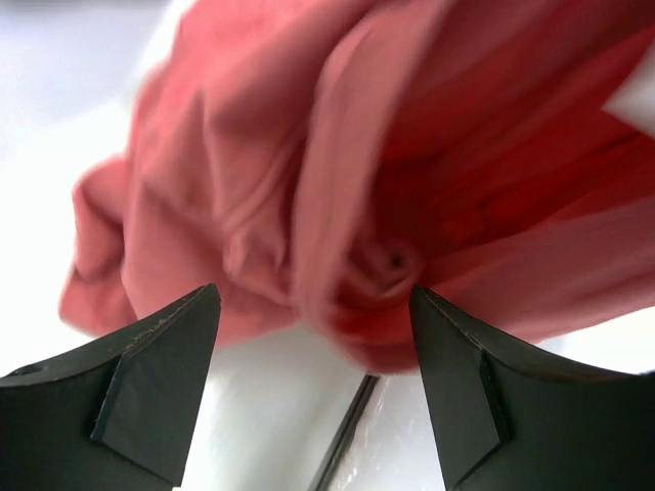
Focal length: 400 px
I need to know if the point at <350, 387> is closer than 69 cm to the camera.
Yes.

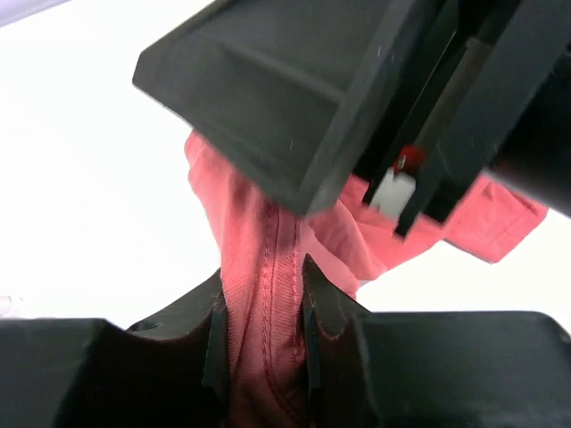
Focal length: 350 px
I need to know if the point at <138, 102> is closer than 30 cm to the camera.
No.

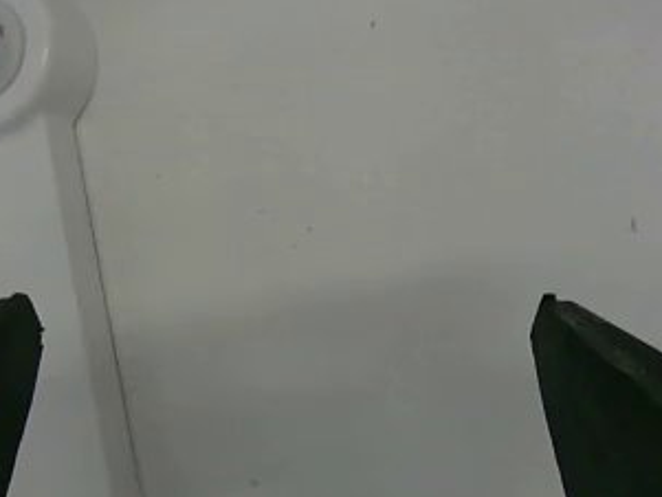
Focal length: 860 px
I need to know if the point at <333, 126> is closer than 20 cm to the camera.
No.

